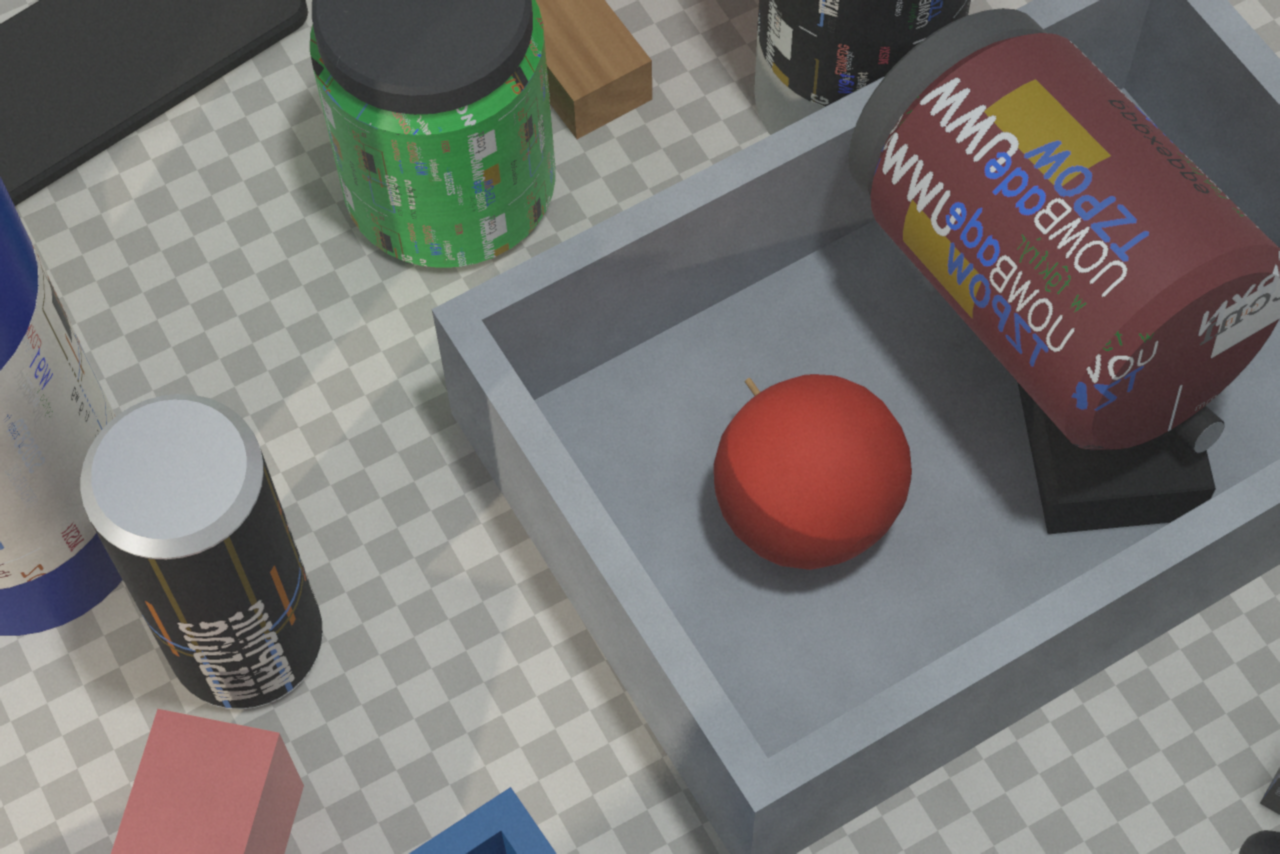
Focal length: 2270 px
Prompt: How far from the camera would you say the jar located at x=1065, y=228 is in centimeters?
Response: 69.6 centimetres

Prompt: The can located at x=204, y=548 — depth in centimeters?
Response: 64.9 centimetres

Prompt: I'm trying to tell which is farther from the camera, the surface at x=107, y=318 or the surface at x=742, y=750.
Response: the surface at x=107, y=318

